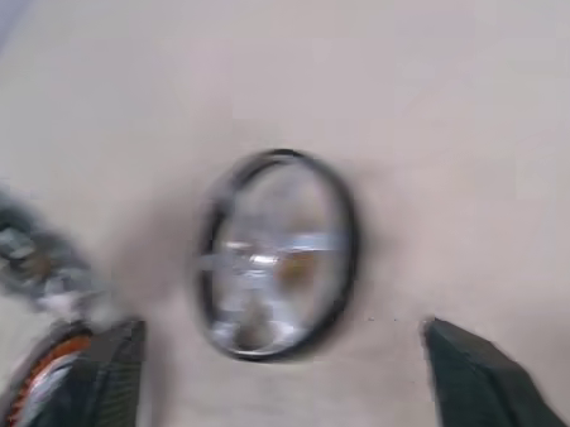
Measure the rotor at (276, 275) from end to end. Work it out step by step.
Actual size ≈ 7.8 cm
Edges: (272, 361), (284, 149)
Size in pixels = √((284 - 272)² + (361 - 149)²) = 212 px
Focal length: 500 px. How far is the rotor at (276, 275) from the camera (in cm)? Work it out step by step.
Distance from the camera = focal length × actual size / size in pixels = 500 × 7.8 / 212 = 18.4 cm
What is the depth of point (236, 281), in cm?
18.7
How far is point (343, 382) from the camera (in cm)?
15.2
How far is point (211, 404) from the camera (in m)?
0.182
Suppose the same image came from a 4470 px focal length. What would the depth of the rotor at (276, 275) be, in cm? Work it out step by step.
Distance from the camera = focal length × actual size / size in pixels = 4470 × 7.8 / 212 = 164.5 cm
